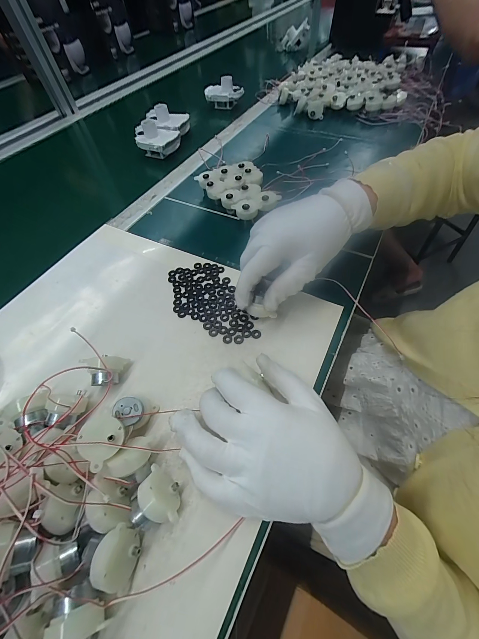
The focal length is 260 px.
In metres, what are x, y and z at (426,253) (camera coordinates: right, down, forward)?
(0.779, -0.274, 1.076)

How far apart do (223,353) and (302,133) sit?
1.721ft

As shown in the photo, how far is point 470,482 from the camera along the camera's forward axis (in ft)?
0.582

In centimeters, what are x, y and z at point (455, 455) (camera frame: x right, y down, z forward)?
(15.9, 10.0, 19.0)

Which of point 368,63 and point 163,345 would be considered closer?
point 163,345

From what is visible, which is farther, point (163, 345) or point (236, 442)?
point (163, 345)

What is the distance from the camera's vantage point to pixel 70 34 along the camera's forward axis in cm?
79.7

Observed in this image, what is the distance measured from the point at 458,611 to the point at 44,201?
1097 mm

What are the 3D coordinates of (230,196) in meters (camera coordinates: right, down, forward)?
(-0.014, -0.183, 0.384)

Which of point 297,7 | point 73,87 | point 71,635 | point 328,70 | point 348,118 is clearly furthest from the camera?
point 297,7

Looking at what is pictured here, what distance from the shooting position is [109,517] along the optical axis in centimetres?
18.2

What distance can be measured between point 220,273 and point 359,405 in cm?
24.5

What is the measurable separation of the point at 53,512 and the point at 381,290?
1.194 meters

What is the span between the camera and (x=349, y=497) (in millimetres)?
182

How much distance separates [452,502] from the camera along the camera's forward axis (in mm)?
187

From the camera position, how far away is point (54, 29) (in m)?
0.742

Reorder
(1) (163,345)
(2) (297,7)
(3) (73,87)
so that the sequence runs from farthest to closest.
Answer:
(2) (297,7), (3) (73,87), (1) (163,345)

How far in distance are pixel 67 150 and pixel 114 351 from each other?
0.730 m

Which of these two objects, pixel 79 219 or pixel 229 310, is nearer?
pixel 229 310

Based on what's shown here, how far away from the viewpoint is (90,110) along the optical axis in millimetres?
689

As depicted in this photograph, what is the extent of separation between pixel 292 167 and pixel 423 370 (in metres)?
0.394

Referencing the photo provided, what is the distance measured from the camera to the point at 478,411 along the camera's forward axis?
0.181m

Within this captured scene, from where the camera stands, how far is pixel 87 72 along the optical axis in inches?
34.01
